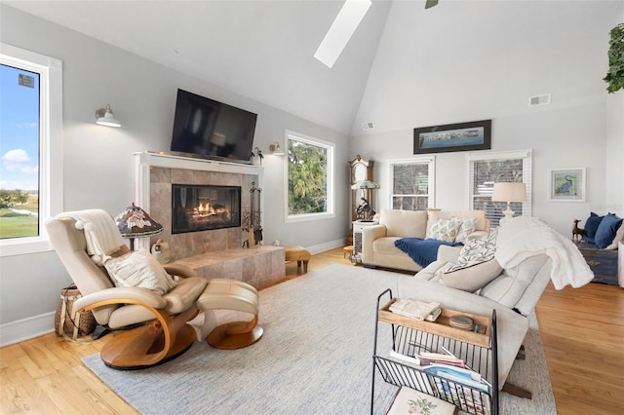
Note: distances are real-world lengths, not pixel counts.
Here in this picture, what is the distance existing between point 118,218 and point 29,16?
5.90 feet

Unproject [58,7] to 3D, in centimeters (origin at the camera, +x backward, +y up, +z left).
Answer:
(-256, 170, 215)

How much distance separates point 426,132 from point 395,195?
4.80ft

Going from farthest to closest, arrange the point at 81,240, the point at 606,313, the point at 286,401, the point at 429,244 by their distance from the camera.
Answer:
the point at 429,244 > the point at 606,313 > the point at 81,240 > the point at 286,401

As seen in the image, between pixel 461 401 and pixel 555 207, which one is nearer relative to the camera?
pixel 461 401

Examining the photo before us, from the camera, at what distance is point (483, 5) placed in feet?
14.5

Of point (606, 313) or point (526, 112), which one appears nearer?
point (606, 313)

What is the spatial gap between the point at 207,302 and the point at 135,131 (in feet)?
7.01

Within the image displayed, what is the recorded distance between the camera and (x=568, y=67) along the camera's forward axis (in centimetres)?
469

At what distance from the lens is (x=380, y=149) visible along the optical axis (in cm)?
681

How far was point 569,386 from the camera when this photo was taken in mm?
1864

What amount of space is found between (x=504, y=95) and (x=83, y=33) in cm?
605

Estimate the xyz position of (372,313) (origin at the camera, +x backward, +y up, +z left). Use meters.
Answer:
(-3.01, -1.06, -0.61)

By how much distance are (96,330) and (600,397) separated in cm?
367

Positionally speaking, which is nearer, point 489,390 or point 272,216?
point 489,390

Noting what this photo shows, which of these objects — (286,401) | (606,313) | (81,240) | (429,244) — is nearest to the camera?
(286,401)

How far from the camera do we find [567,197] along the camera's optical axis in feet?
16.4

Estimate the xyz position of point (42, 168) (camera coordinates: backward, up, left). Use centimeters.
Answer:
(-265, 35, 237)

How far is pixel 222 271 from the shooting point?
136 inches

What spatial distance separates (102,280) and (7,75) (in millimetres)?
1980

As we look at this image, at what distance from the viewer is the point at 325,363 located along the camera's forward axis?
212cm

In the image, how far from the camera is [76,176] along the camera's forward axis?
9.18 feet

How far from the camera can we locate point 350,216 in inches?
283
